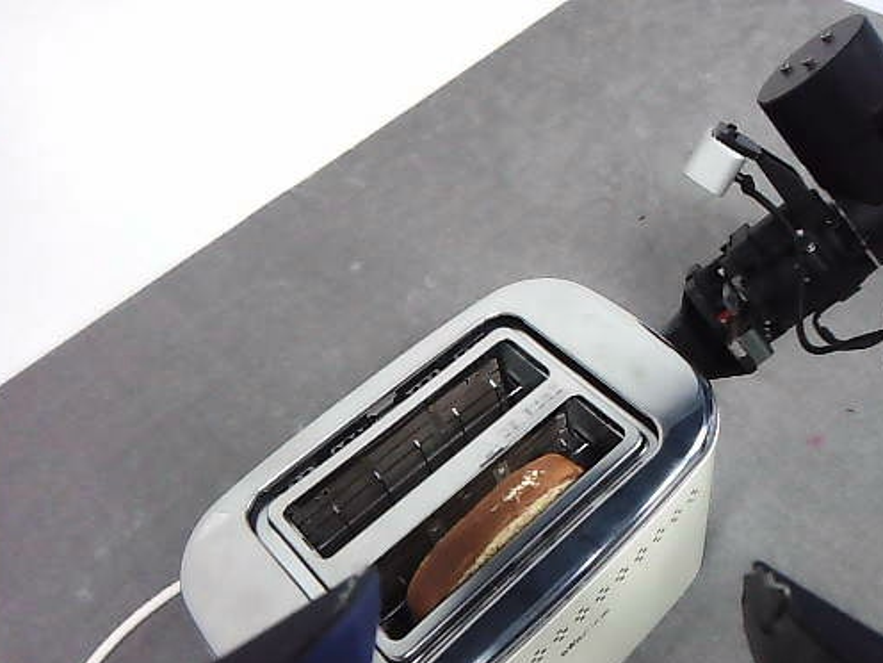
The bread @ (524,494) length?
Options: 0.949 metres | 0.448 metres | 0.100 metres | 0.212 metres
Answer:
0.100 metres
